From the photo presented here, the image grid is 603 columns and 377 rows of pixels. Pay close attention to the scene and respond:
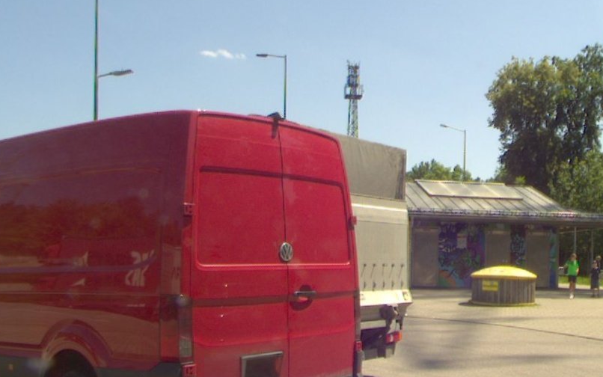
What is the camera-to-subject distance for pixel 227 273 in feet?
17.0

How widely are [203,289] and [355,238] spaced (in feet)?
5.54

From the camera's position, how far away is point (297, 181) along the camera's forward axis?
579cm

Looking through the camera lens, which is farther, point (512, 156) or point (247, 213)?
point (512, 156)

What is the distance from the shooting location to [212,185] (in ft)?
17.2

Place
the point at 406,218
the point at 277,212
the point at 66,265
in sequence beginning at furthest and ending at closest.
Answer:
the point at 406,218 > the point at 66,265 > the point at 277,212

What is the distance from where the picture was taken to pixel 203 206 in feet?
16.9

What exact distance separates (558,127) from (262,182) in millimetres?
60324

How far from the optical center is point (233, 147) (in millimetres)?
5382

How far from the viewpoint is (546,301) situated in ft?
73.2

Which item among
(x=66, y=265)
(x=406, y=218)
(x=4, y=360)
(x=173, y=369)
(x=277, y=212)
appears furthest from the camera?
(x=406, y=218)

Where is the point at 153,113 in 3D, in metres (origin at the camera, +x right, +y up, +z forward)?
(-1.05, 0.52, 5.61)

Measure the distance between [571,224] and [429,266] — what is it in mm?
5863

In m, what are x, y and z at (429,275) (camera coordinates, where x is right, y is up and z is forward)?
(5.08, -3.31, 28.61)

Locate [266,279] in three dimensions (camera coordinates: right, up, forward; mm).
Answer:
(-244, -637, 5406)

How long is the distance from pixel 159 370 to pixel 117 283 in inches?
29.6

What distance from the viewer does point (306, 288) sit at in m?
5.72

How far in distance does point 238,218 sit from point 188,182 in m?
0.44

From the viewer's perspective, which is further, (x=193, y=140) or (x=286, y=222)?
(x=286, y=222)

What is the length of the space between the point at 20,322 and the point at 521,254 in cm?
2551

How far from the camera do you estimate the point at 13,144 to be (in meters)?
6.87

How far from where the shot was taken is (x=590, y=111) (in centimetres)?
6099
